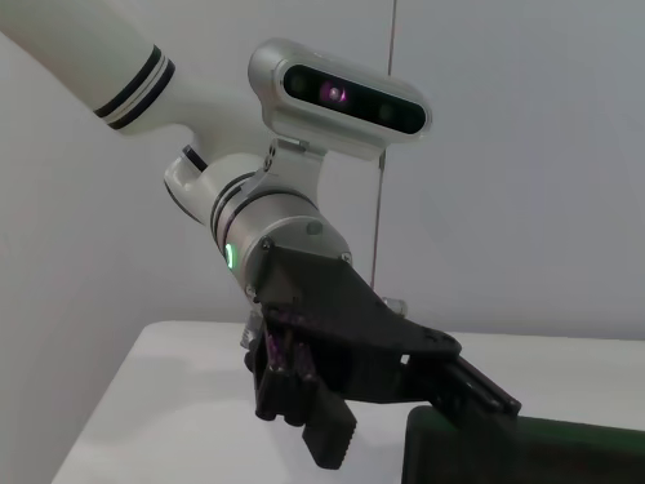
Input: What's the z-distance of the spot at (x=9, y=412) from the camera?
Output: about 0.805 m
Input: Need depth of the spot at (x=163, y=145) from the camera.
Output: about 0.735 m
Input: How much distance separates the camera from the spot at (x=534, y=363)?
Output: about 0.705 m
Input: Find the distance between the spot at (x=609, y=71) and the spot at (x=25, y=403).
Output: about 0.655 m
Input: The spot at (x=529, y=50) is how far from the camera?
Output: about 0.718 m
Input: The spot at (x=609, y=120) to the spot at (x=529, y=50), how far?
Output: about 0.103 m
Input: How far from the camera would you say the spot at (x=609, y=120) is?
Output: about 0.736 m
